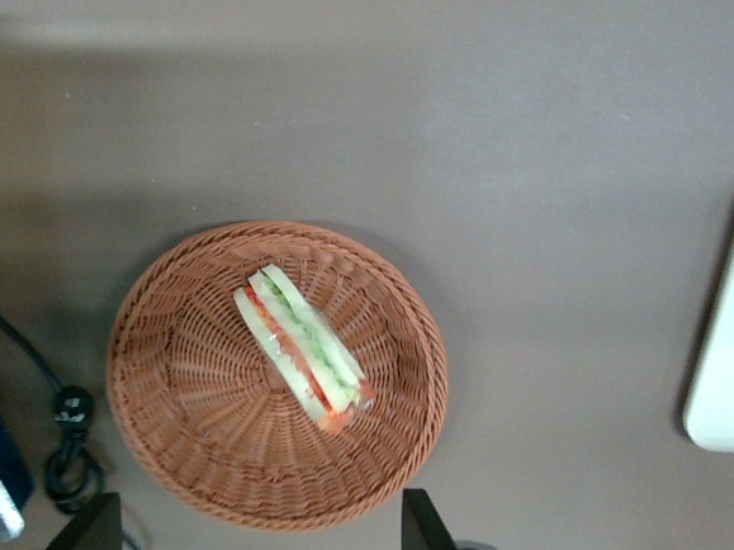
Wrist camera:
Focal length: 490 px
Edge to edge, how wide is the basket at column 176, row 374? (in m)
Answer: 0.290m
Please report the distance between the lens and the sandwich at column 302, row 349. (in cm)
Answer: 36.9cm
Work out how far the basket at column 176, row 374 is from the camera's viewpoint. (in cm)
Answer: 46.5cm
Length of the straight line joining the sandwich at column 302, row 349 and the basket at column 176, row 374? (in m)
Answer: 0.161m
